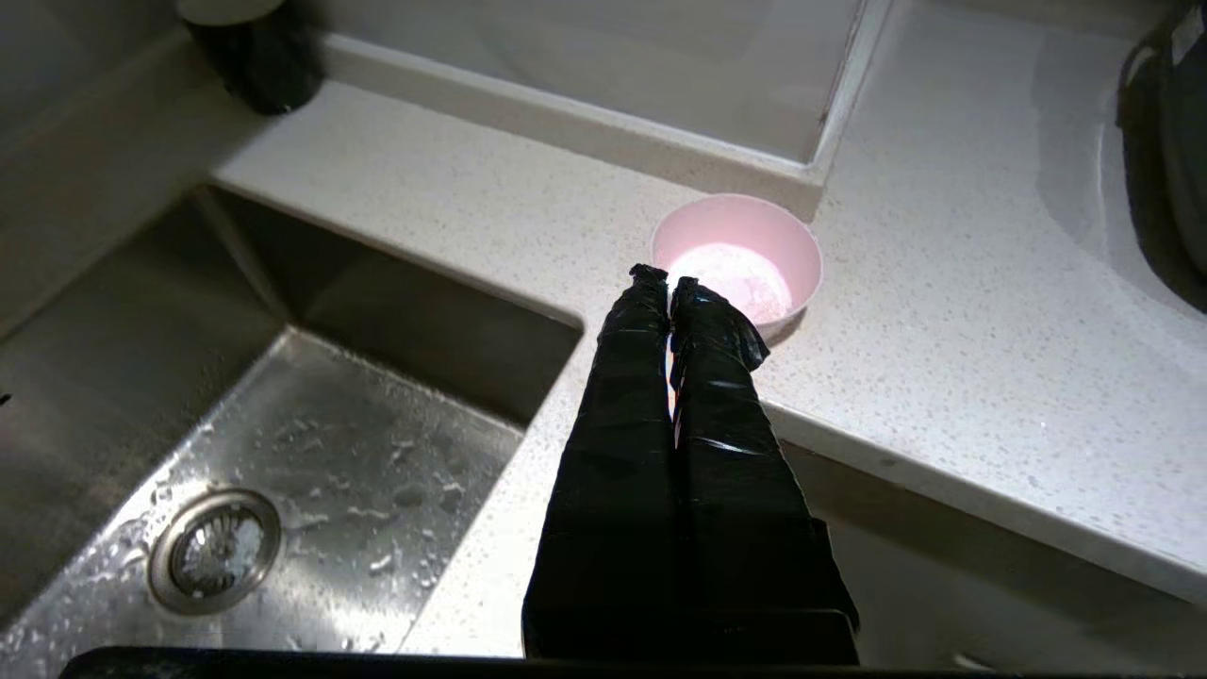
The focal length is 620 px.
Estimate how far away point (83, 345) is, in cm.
50.7
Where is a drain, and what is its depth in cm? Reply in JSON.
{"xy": [220, 540], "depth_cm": 58.2}
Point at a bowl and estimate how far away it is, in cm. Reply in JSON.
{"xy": [731, 241], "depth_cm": 47.9}
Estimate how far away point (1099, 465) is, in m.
0.402
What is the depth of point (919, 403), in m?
0.431
